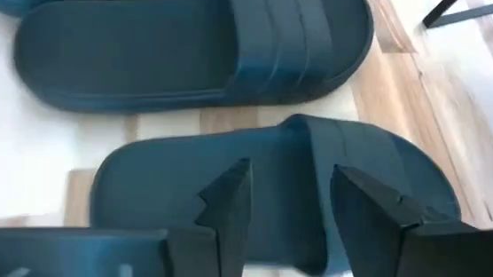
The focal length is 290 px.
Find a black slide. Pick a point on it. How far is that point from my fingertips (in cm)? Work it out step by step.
Where the fingertips would meet: pixel (292, 167), depth ≈ 10.9 cm
Black slide: pixel (257, 41), depth ≈ 18.2 cm
Forward = object depth - fingertip depth = 18.2 - 10.9 = 7.3 cm
Right of the fingertips ≈ -1.5 cm
Down from the fingertips ≈ -6.7 cm
Distance = sqrt(forward^2 + right^2 + down^2) = sqrt(7.3^2 + (-1.5)^2 + (-6.7)^2) = 10.0 cm
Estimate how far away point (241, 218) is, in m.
0.079
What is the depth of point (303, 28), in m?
0.200
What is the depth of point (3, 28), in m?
0.230
